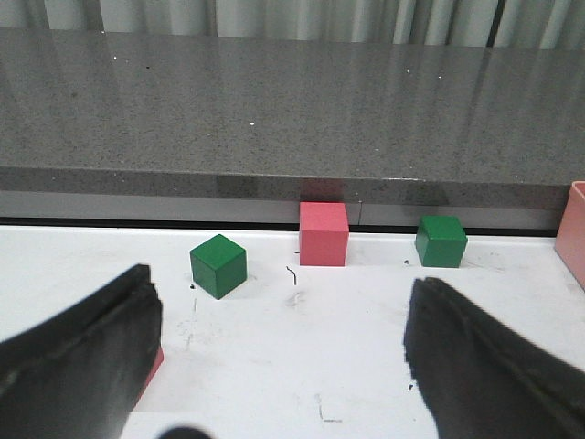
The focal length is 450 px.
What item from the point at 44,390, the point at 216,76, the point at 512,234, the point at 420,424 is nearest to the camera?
the point at 44,390

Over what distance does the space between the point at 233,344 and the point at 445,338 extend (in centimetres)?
41.3

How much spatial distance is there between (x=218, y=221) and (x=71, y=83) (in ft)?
1.377

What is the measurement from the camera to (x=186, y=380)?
0.443 meters

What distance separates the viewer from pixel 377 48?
1.070 m

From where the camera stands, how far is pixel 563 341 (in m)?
0.497

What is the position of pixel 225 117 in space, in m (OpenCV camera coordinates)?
(-0.110, -0.132, 0.724)

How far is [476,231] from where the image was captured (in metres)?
0.647

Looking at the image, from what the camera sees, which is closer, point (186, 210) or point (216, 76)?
point (186, 210)

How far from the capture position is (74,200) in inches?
24.30

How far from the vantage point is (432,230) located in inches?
22.59

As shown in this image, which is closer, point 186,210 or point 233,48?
point 186,210

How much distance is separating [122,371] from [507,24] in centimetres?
123.5

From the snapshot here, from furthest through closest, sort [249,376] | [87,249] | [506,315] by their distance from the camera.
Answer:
[87,249]
[506,315]
[249,376]

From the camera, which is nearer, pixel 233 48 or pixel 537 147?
pixel 537 147

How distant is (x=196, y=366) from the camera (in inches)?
17.97

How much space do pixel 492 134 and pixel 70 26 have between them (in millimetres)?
996

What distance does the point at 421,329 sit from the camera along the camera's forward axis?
10.9 cm

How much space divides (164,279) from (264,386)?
0.635ft

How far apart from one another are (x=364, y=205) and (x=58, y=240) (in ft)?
1.370

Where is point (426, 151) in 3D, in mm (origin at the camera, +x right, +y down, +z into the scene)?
(193, -69, 652)

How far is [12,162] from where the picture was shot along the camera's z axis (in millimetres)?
591

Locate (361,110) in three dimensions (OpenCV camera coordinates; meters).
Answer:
(0.117, -0.152, 0.767)
